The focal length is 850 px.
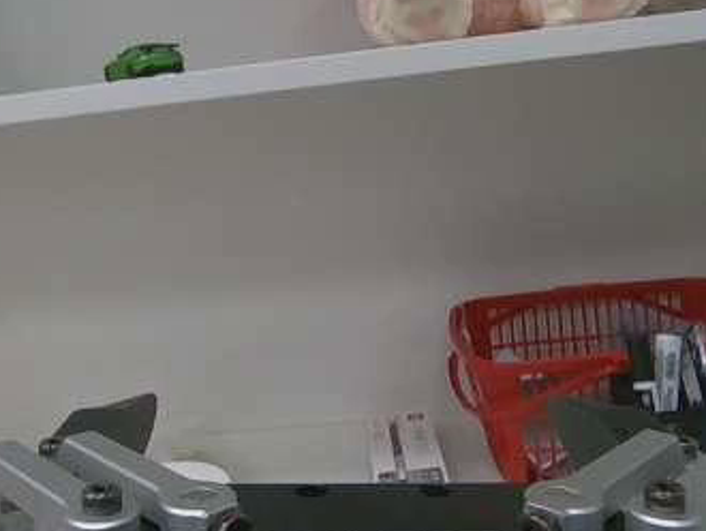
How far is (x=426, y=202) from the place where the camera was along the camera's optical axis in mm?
773

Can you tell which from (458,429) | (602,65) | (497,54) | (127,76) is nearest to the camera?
(497,54)

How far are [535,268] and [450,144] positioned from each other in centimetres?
14.0

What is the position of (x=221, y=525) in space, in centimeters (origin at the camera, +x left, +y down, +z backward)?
(2.1, 4.2, -13.7)

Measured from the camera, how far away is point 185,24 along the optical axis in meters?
0.741

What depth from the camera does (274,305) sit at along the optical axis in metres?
0.802

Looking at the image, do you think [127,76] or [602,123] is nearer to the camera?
[127,76]

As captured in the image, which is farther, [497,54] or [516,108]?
[516,108]

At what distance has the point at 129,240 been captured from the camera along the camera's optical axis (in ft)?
2.600

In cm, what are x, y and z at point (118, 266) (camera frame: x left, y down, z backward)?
(22.5, 0.0, -79.9)

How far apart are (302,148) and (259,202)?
0.064 metres

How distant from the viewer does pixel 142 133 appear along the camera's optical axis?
76.7cm

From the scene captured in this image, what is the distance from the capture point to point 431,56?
1.675 feet

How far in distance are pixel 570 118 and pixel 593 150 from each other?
0.036 meters

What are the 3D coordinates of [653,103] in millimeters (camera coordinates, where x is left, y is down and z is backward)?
(-264, -143, -746)

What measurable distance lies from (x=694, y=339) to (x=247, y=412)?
422 millimetres

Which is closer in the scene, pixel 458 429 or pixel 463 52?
pixel 463 52

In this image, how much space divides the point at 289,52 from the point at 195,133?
0.376ft

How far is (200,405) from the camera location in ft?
2.720

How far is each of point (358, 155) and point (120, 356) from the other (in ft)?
1.001

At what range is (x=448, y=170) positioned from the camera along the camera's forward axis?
0.765 meters

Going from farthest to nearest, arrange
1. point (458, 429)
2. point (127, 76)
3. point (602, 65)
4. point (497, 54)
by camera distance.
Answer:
point (458, 429)
point (602, 65)
point (127, 76)
point (497, 54)

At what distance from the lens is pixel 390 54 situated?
51.2 cm
